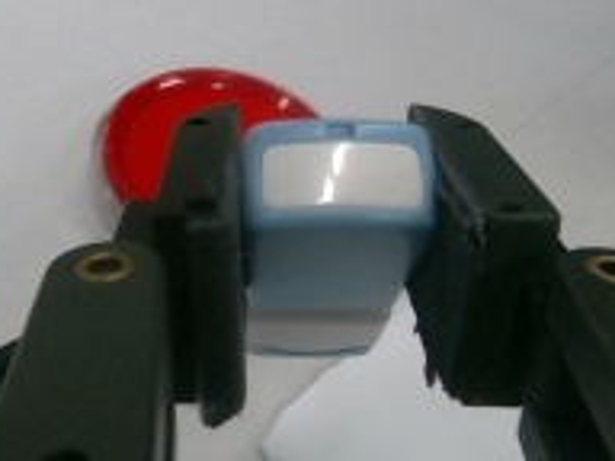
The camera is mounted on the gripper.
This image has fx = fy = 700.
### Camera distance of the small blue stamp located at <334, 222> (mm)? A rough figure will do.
94 mm

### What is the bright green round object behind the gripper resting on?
It's red, not green; it rests on a white surface.

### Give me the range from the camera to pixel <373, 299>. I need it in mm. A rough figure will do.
108 mm

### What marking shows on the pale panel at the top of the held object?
A bright streak of reflected light

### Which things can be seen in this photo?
A dark two-fingered gripper, a light blue and white object held in it, a round red object, and a white sheet on a pale surface.

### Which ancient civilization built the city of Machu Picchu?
The Inca

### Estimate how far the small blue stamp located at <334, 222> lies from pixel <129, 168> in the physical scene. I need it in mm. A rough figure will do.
116 mm

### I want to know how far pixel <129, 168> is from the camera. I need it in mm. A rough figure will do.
195 mm

